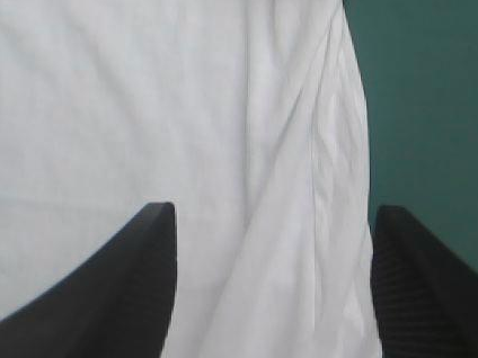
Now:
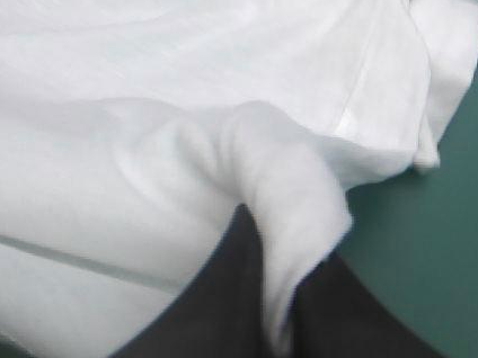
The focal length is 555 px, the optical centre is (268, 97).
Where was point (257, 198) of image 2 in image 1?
moved
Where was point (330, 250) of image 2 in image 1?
on the gripper
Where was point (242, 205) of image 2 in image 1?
moved
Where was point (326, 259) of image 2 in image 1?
on the gripper
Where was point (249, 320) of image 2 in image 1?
on the gripper
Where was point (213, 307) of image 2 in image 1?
on the gripper
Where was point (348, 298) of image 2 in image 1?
on the gripper
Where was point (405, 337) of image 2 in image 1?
on the gripper
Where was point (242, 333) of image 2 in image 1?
on the gripper
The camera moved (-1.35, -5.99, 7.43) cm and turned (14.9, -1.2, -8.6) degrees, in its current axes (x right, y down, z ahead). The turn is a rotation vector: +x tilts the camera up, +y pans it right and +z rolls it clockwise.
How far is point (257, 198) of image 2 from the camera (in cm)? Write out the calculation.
Same point in image 1: it moved, so can't triangulate
Estimated depth ≈ 11.5 cm
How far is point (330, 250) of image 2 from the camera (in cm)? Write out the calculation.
Same point in image 1: it moves with the camera, so can't triangulate
Estimated depth ≈ 9.7 cm
